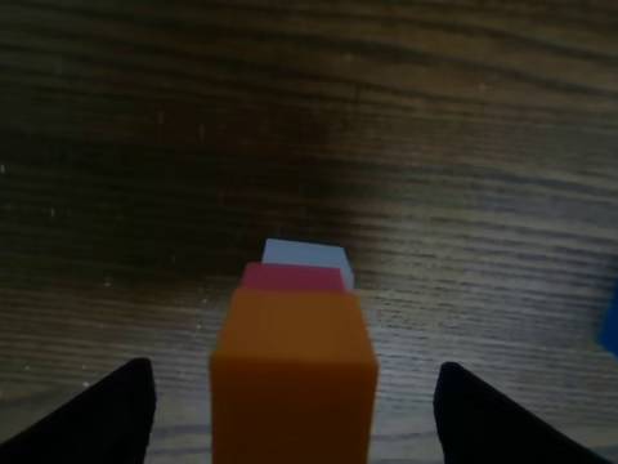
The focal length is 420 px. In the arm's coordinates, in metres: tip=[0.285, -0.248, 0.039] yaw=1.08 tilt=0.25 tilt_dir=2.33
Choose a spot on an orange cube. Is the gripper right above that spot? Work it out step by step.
Orange cube: at (292, 386)
Where the gripper would land: (288, 304)
Error right in the picture ≈ -0.001 m
Error up in the picture ≈ 0.021 m (as if seen from straight overhead; perspective puts the point's pixel below the landing spot)
Picture right, in the arm's axes = (cos(yaw), sin(yaw)) = (cos(1.08), sin(1.08)) = (0.471, 0.882)
Picture up, in the arm's axes = (-sin(yaw), cos(yaw)) = (-0.882, 0.471)
Move = error right × picture right + error up × picture up = -0.001 × (0.471, 0.882) + 0.021 × (-0.882, 0.471) = (-0.019, 0.009) m
Target = tip + move = (0.285, -0.248) + (-0.019, 0.009) = (0.266, -0.239) m
Length of the move = √((-0.019)² + 0.009²) = 0.021 m
Lined up (within 0.02 m)? 0.021 ≥ 0.02, so no
